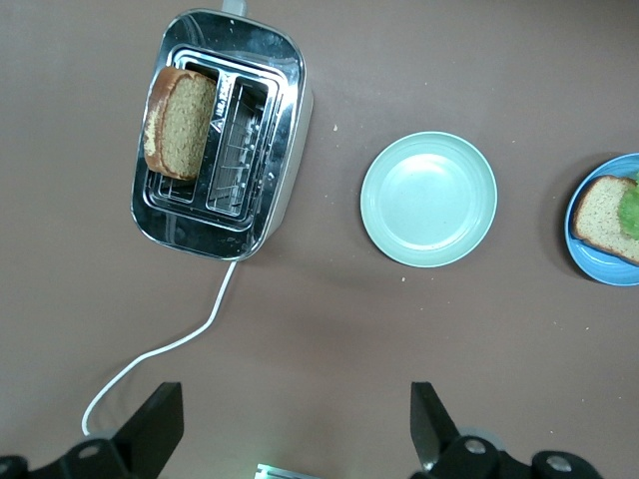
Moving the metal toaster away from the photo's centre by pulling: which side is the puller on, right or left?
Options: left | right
left
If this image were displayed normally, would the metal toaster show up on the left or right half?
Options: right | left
left
